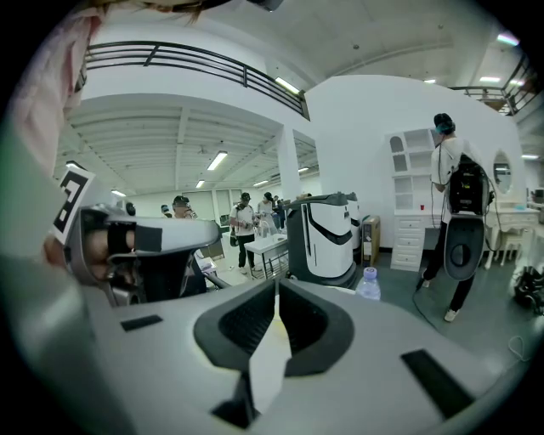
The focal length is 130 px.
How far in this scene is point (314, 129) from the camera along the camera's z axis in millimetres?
2381

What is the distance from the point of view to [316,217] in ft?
3.919

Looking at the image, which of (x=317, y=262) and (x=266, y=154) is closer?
(x=317, y=262)

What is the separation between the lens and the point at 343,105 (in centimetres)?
181.1

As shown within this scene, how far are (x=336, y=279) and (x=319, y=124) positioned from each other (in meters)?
2.813

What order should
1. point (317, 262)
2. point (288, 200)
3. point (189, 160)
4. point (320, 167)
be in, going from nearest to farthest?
point (317, 262)
point (288, 200)
point (320, 167)
point (189, 160)

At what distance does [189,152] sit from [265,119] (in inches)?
80.63

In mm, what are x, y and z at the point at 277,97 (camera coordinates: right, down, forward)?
(-2, -2395, 2028)

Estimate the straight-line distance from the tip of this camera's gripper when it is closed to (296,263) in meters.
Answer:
1.436

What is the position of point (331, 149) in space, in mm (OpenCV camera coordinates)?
(1048, -1281, 2208)

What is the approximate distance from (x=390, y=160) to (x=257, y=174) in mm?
4796

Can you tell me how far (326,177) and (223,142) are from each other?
2335mm

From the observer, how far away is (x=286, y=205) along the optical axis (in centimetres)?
148.0

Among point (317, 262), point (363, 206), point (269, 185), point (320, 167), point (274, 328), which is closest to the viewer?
point (274, 328)

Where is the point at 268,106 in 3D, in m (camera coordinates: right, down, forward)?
(-0.148, -1.721, 1.646)

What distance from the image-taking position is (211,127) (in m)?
1.865

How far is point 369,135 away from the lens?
1.645 meters

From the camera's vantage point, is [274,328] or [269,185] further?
[269,185]

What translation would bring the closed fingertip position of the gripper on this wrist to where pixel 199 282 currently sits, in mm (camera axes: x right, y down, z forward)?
(-496, 374, 589)

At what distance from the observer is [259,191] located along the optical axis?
5.891 metres

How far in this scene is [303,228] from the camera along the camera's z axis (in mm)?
1317

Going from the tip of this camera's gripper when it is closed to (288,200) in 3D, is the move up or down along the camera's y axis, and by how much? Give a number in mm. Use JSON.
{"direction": "up", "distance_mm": 260}

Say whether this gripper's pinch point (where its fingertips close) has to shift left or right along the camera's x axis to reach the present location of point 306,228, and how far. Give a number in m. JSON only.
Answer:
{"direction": "right", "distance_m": 0.301}

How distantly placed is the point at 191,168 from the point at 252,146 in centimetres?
214.1

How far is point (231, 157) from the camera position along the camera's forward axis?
335.7 centimetres

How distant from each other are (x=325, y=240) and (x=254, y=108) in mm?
1942

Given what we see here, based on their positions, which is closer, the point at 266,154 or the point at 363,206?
the point at 363,206
